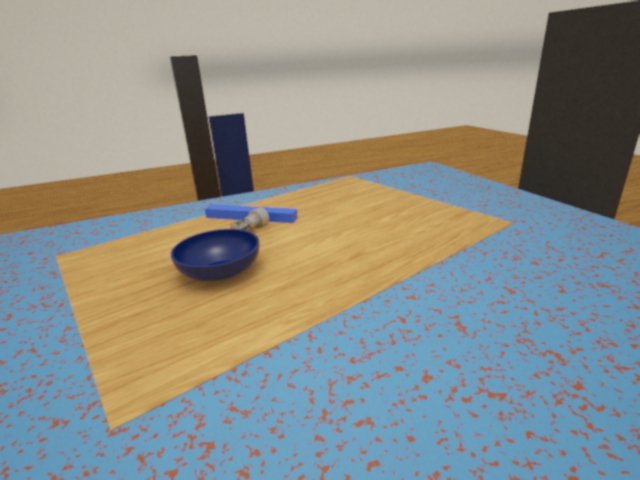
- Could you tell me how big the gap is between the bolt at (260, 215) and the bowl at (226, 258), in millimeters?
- 34 mm
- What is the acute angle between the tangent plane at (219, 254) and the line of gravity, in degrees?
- 59 degrees
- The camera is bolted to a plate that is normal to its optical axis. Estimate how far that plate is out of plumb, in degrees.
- 25 degrees
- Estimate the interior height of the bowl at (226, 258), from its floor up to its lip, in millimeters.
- 27 mm
